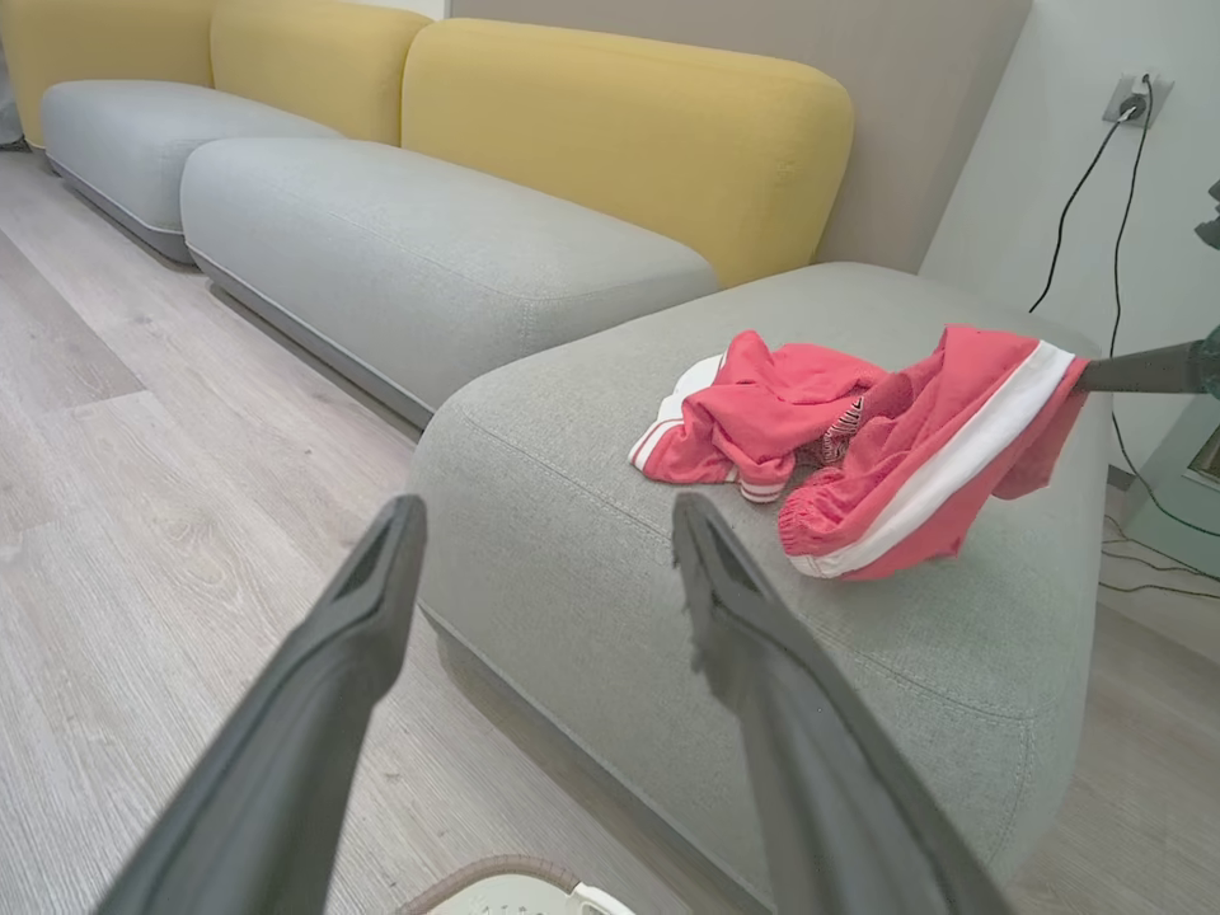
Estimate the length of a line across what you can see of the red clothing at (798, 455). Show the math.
Actual size ≈ 26.5 cm
Opposite edges: (630, 459), (1060, 449)
Apparent size = sqrt((1060 - 630)^2 + (459 - 449)^2) = 430 px
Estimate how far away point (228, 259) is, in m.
1.344
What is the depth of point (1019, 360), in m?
0.316
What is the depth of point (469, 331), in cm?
88.6
